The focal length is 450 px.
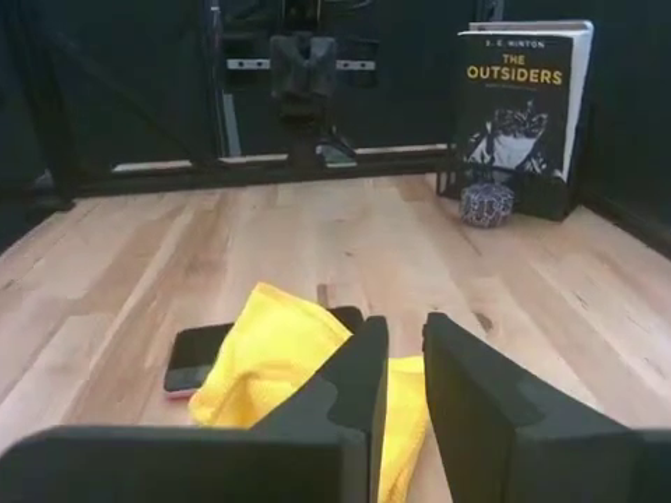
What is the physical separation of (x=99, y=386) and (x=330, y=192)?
0.441m

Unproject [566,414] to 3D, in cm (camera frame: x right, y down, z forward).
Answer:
(3.1, 2.2, 5.9)

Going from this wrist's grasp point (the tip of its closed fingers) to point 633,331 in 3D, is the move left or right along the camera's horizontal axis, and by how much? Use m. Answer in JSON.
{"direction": "right", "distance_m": 0.221}

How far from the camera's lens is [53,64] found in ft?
2.291

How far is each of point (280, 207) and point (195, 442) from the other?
624mm

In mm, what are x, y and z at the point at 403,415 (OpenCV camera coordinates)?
(36, 87, 240)

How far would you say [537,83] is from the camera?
19.25 inches

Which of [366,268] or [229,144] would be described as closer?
[366,268]

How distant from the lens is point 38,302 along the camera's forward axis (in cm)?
44.9

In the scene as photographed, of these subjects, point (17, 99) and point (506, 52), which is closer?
point (506, 52)

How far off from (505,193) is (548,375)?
281 mm

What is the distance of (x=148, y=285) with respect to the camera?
0.464 m

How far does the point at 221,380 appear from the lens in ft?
0.905

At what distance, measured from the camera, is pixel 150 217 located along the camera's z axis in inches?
25.39

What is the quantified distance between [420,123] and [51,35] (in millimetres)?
598

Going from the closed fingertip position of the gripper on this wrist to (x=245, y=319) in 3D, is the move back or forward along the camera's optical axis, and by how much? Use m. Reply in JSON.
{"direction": "forward", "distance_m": 0.191}

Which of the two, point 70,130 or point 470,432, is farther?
point 70,130

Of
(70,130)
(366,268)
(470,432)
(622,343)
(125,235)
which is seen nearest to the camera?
(470,432)

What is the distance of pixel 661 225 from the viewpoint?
48.4 cm

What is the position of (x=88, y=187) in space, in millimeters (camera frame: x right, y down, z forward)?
(-392, -101, 742)

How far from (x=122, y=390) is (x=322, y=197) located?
1.364 feet

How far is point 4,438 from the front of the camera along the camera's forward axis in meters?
0.295

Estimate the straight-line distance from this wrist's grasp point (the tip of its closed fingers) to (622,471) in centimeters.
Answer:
7.2

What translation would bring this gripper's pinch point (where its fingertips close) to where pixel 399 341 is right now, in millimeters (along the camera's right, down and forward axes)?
(34, 52, 249)

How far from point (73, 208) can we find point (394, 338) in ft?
1.849

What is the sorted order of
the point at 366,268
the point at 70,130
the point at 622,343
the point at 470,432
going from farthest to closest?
1. the point at 70,130
2. the point at 366,268
3. the point at 622,343
4. the point at 470,432

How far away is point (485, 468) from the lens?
67 mm
